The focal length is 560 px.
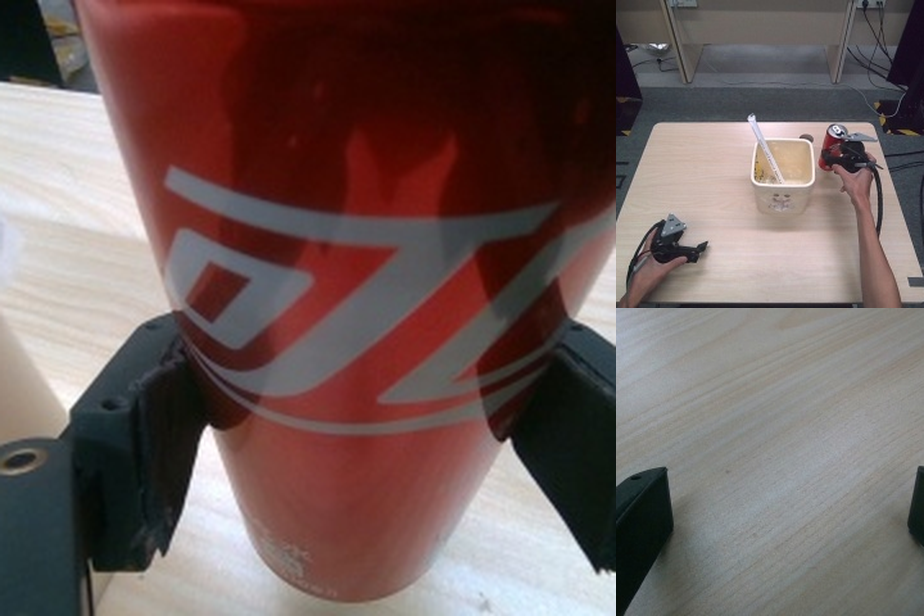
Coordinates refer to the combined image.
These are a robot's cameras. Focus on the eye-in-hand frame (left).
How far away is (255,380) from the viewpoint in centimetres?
6.8

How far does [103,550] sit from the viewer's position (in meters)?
0.072

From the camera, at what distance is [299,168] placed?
0.148 feet

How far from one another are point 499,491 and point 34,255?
23.4 cm

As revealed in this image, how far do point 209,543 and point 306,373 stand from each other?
0.139m

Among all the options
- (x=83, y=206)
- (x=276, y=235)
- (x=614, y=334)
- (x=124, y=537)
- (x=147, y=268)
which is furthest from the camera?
(x=83, y=206)

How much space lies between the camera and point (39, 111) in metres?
0.365

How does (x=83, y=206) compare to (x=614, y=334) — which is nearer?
(x=614, y=334)

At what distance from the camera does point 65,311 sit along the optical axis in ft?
0.815

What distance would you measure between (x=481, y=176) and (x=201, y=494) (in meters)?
0.171

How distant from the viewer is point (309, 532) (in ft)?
0.303

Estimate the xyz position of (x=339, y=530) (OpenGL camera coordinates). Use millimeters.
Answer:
(5, -36, -90)

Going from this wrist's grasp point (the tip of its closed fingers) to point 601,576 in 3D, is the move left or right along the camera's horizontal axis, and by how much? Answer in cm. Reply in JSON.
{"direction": "right", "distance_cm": 8.0}

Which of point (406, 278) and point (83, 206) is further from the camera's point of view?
point (83, 206)

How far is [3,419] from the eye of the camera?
11.5 centimetres

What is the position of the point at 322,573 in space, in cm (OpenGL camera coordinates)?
(0.3, -5.1, -10.6)

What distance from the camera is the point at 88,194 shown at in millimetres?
304

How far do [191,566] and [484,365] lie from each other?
0.147m

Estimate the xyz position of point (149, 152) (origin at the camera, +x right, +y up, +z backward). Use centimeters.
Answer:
(-1.5, 1.4, -5.2)

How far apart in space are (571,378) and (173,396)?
0.058 meters

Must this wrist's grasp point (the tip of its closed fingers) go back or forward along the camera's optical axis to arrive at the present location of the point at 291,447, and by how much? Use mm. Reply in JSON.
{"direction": "back", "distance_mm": 37}

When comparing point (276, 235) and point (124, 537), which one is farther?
point (124, 537)

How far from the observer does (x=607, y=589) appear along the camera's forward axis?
165 mm

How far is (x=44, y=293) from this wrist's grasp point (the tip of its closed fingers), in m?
0.195

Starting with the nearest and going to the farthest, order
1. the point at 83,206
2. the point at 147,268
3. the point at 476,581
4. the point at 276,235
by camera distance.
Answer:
the point at 276,235 < the point at 476,581 < the point at 147,268 < the point at 83,206

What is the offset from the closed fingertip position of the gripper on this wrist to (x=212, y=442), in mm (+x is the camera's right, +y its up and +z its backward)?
(-43, -42, -89)

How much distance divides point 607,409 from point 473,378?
0.022 m
